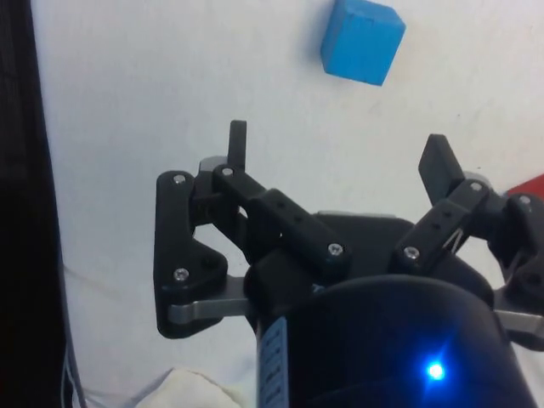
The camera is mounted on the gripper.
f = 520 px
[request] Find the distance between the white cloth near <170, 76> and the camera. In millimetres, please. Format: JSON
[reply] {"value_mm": 469}
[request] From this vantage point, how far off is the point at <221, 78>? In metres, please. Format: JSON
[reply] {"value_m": 0.471}
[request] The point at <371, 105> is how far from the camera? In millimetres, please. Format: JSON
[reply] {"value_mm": 489}
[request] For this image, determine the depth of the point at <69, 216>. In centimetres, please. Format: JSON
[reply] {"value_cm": 56.3}
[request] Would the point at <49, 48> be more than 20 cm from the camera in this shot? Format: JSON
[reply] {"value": true}
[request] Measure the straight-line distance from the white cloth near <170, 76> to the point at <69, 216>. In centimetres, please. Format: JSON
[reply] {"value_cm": 20.3}
